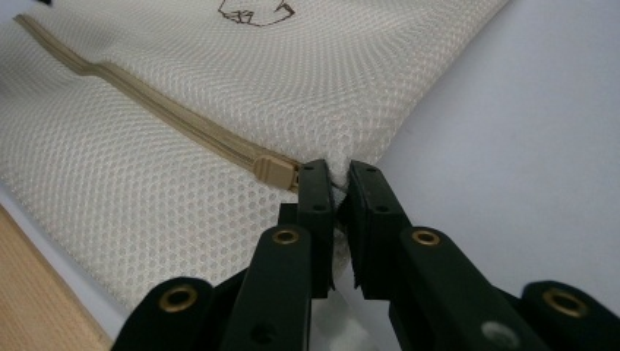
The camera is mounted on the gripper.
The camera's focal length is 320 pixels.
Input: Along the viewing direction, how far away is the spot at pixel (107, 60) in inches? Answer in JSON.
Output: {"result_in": 7.3}
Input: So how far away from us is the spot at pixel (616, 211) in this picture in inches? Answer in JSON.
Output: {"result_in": 5.0}
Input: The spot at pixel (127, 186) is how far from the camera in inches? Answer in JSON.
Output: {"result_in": 4.8}
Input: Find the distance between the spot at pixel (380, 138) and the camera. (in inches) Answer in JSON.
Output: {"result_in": 4.7}
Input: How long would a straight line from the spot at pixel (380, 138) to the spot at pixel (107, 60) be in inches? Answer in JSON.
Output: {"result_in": 6.6}
